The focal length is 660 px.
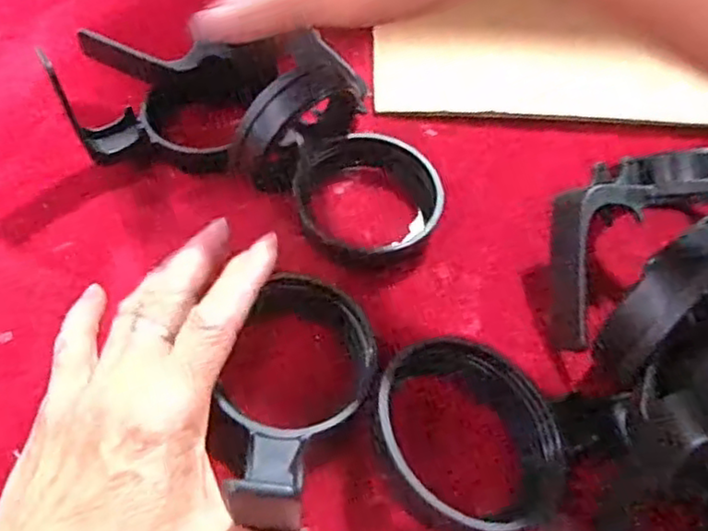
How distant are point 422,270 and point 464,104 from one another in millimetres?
115

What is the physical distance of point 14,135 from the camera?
350 mm

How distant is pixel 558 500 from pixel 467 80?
231mm

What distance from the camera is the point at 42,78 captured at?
0.376 m

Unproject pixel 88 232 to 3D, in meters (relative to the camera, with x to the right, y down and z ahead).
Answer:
(-0.132, -0.017, 0.314)

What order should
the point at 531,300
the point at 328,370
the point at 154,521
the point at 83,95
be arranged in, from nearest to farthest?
the point at 154,521
the point at 328,370
the point at 531,300
the point at 83,95

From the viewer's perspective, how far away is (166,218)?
325 mm

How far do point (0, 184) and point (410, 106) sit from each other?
0.233 meters

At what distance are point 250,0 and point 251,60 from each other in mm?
160

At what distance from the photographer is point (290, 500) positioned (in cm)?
23.9

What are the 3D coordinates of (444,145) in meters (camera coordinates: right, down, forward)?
(0.049, -0.069, 0.373)

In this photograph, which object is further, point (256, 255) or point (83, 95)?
point (83, 95)

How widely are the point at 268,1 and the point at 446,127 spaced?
180 mm

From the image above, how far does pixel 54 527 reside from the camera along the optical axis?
210 mm

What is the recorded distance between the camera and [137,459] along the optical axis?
8.38 inches

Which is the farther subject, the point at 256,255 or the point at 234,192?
the point at 234,192

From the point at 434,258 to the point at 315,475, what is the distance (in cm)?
12.2

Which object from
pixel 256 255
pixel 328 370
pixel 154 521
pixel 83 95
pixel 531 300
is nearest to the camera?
pixel 154 521

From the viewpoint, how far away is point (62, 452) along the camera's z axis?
0.736 feet

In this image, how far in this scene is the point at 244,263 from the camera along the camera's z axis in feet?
0.801

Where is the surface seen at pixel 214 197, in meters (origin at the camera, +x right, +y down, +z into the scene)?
(-0.074, -0.036, 0.336)

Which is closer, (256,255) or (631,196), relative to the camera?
(256,255)

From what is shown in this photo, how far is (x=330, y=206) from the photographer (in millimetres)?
341
